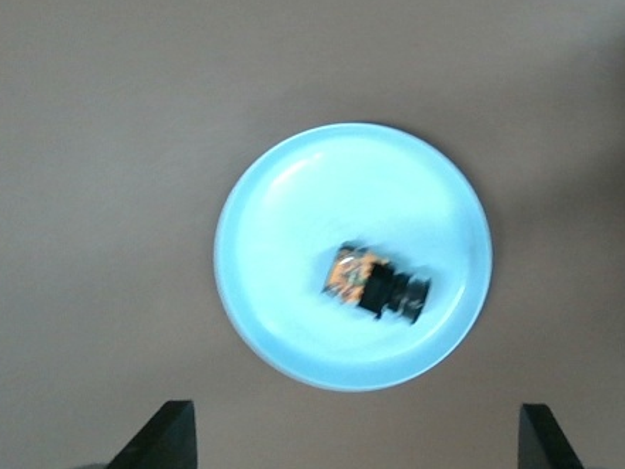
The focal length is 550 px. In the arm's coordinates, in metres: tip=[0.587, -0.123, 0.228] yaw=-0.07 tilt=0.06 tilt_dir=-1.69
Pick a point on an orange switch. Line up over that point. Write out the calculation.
Orange switch: pixel (374, 285)
Where the gripper would land: (376, 276)
Offset right in the image ≈ -0.002 m
Offset up in the image ≈ -0.006 m
Image right, in the arm's axes = (cos(yaw), sin(yaw)) = (cos(-0.07), sin(-0.07)) = (0.998, -0.070)
Image up, in the arm's axes = (-sin(yaw), cos(yaw)) = (0.070, 0.998)
Move = offset right × image right + offset up × image up = -0.002 × (0.998, -0.070) + (-0.006) × (0.070, 0.998) = (-0.002, -0.006) m
New position = tip + move = (0.587, -0.123) + (-0.002, -0.006) = (0.585, -0.129) m
Length of the move = √((-0.002)² + (-0.006)²) = 0.006 m
Lined up before the move (within 0.02 m)? 0.006 < 0.02, so yes
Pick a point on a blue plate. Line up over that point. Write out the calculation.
Blue plate: pixel (274, 199)
Where the gripper would land: (376, 276)
Offset right in the image ≈ -0.070 m
Offset up in the image ≈ 0.050 m
Image right, in the arm's axes = (cos(yaw), sin(yaw)) = (cos(-0.07), sin(-0.07)) = (0.998, -0.070)
Image up, in the arm's axes = (-sin(yaw), cos(yaw)) = (0.070, 0.998)
Move = offset right × image right + offset up × image up = -0.070 × (0.998, -0.070) + 0.050 × (0.070, 0.998) = (-0.066, 0.055) m
New position = tip + move = (0.587, -0.123) + (-0.066, 0.055) = (0.521, -0.068) m
Length of the move = √((-0.066)² + 0.055²) = 0.086 m
Lined up before the move (within 0.02 m)? 0.086 ≥ 0.02, so no
